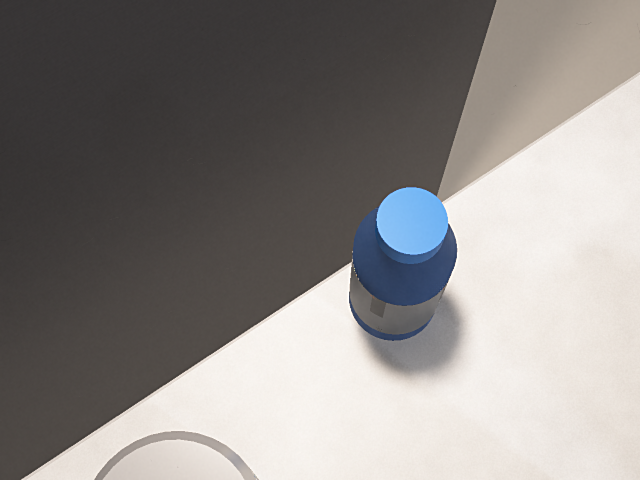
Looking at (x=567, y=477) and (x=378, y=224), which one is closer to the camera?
(x=378, y=224)

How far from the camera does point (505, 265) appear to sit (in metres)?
0.51

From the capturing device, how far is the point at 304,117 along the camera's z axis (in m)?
0.72

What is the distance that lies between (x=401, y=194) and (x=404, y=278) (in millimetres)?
39

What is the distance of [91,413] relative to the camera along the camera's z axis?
3.411ft

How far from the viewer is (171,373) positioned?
110.2 cm

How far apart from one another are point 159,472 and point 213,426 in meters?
0.12

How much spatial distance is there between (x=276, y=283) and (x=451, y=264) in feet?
2.10

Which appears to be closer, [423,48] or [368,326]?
[368,326]

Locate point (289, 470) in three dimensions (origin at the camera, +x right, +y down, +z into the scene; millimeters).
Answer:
(-16, 117, 479)

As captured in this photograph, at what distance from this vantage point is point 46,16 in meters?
0.44

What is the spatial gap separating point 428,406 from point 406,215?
0.14 m

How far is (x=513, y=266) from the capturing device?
20.25 inches

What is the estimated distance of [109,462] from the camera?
14.82 inches

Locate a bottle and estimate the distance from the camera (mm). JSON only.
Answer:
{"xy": [401, 264], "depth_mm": 405}

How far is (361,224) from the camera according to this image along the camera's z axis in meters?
0.43

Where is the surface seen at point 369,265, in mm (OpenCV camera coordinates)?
(22, 11, 418)

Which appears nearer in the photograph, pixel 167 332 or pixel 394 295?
pixel 394 295
